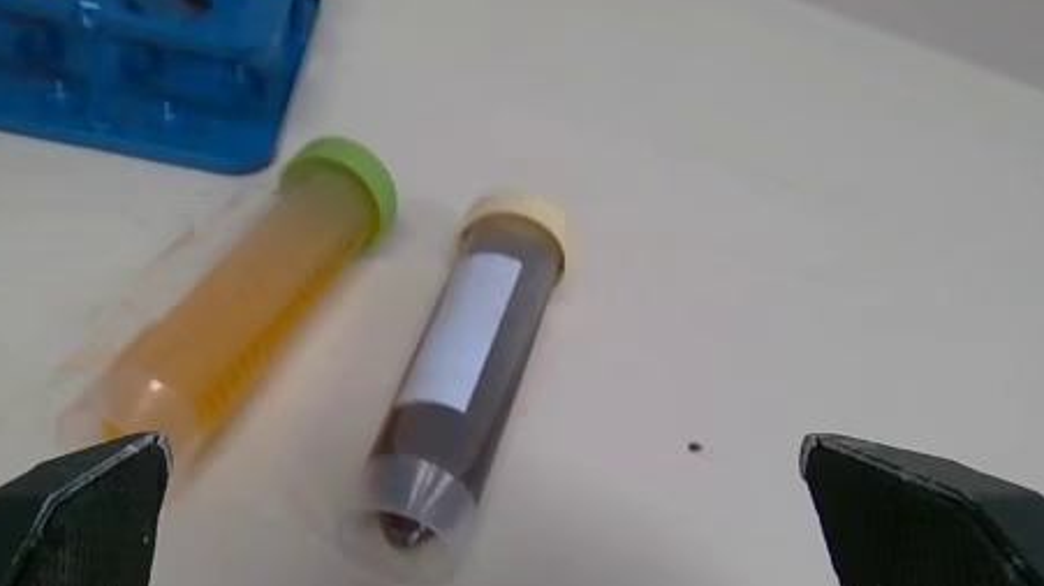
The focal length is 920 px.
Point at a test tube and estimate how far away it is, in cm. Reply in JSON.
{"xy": [424, 475], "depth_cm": 20.3}
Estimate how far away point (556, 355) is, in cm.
26.5
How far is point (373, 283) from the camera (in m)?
0.27
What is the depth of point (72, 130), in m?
0.29
